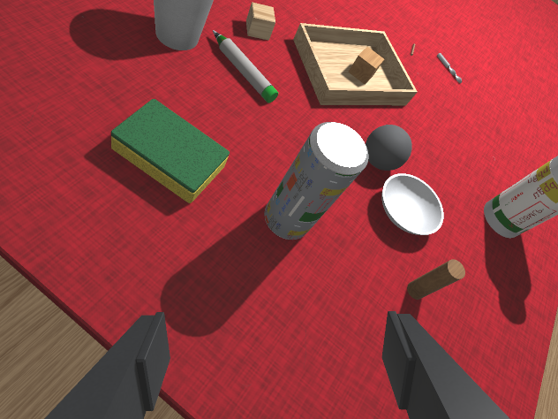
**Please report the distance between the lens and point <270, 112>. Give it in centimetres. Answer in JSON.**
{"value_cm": 51.0}

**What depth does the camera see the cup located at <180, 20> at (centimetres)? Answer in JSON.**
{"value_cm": 46.7}

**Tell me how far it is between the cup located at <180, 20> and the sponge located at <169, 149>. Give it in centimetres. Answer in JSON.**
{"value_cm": 17.1}

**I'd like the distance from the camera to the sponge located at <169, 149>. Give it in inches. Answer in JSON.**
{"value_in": 15.8}

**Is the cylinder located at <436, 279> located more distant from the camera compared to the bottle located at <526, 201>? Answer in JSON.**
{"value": false}

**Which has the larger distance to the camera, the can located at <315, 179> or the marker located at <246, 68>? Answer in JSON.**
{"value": "marker"}

